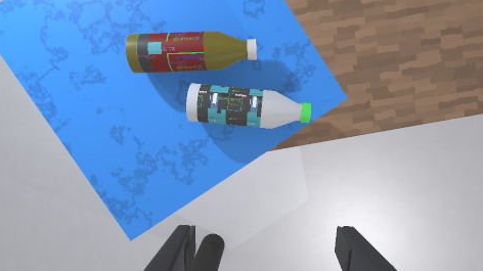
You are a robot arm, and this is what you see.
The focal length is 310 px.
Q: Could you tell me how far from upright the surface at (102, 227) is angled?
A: 90°
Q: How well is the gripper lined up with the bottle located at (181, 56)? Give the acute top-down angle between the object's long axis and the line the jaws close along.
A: 4°
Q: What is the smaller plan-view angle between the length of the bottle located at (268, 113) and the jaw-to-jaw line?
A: 4°
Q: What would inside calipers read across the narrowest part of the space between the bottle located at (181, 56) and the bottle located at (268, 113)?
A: 2 centimetres
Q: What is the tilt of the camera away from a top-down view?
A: 6°
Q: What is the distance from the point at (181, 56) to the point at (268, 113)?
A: 15 centimetres
